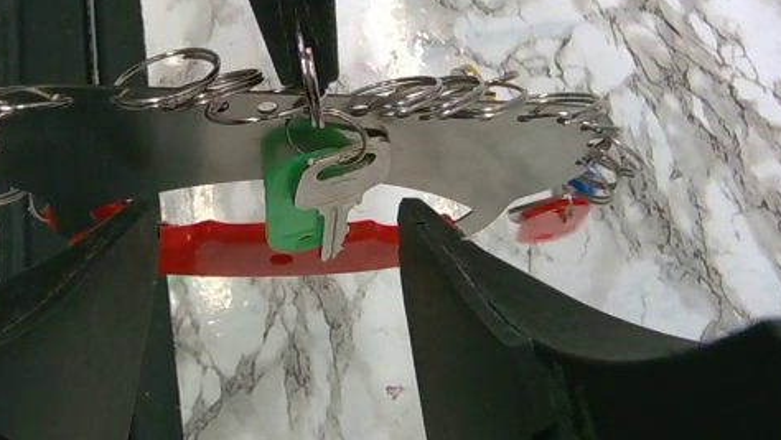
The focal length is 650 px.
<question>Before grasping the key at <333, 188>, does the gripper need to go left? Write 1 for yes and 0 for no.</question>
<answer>0</answer>
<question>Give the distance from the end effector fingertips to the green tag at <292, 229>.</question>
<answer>The green tag at <292, 229> is 1 centimeter away.</answer>
